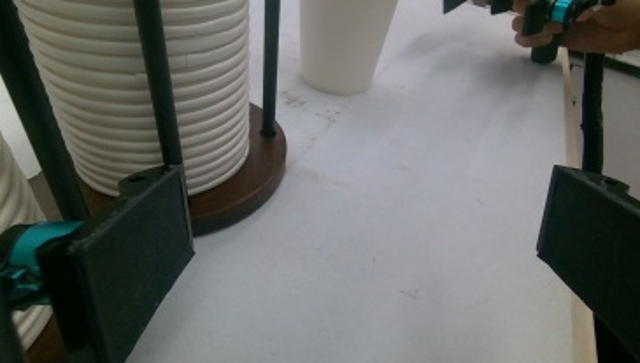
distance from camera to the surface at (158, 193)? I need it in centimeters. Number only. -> 8.2
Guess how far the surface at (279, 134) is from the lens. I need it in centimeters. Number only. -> 20.2
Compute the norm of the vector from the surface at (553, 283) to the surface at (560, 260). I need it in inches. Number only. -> 3.5
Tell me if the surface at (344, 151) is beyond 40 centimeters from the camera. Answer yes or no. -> no
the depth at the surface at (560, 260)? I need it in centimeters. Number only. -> 8.9
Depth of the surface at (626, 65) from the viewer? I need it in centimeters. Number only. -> 243.8
